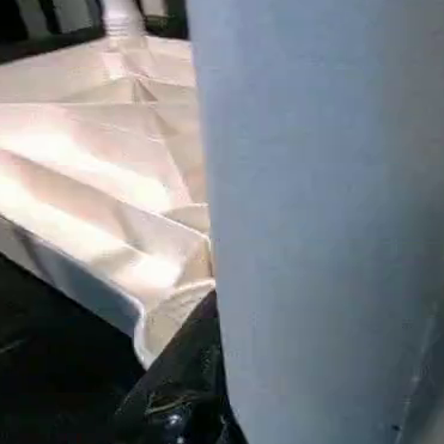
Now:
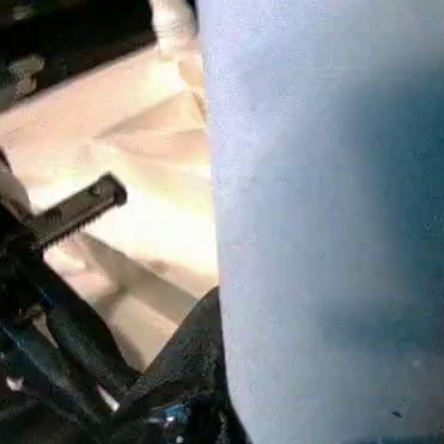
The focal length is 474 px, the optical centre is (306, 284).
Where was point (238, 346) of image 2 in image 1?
on the gripper
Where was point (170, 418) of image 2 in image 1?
on the gripper
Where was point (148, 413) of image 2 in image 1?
on the gripper
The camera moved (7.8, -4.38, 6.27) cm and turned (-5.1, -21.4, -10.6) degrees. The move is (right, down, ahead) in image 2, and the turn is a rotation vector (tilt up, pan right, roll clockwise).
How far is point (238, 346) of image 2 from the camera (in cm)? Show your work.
Same point in image 1: it moves with the camera, so can't triangulate
Estimated depth ~ 6.5 cm
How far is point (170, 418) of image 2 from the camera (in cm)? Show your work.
Same point in image 1: it moves with the camera, so can't triangulate
Estimated depth ~ 6.8 cm
